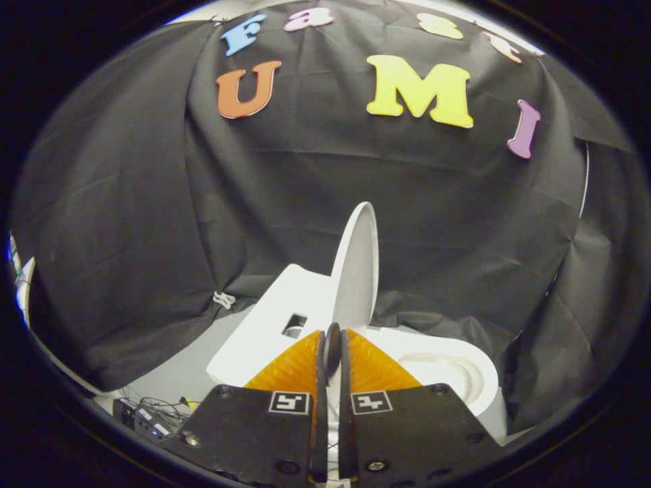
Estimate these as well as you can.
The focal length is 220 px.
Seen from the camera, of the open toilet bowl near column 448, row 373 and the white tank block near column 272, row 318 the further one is the open toilet bowl.
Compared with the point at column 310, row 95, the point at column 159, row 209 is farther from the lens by 0.119 m.
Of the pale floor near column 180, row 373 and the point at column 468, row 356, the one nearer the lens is the point at column 468, row 356.
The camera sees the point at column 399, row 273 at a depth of 1.026 m.
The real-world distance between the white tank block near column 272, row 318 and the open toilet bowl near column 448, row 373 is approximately 0.588 m.
